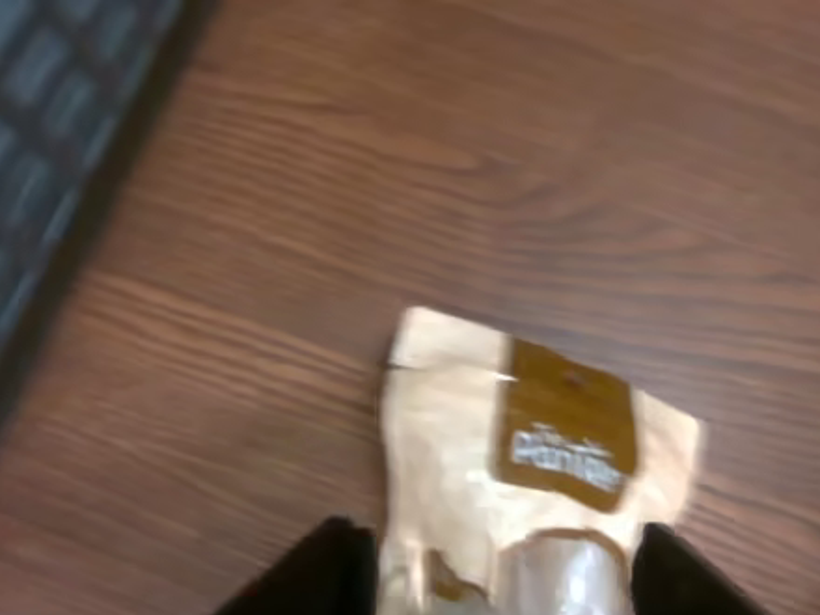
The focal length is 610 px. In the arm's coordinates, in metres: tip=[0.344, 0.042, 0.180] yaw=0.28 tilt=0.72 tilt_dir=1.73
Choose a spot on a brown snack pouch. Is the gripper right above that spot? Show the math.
Brown snack pouch: at (543, 457)
Spot straight below the gripper: (454, 521)
Gap right in the image ≈ 0.034 m
Gap up in the image ≈ 0.024 m
Image right, in the arm's axes = (cos(yaw), sin(yaw)) = (cos(0.28), sin(0.28)) = (0.961, 0.276)
Image up, in the arm's axes = (-sin(yaw), cos(yaw)) = (-0.276, 0.961)
Move = gap right · image right + gap up · image up = 0.034 · (0.961, 0.276) + 0.024 · (-0.276, 0.961) = (0.026, 0.032) m
Target = tip + move = (0.344, 0.042) + (0.026, 0.032) = (0.370, 0.074) m
Length of the move = √(0.026² + 0.032²) = 0.041 m
Lined up (within 0.02 m)? 0.041 ≥ 0.02, so no
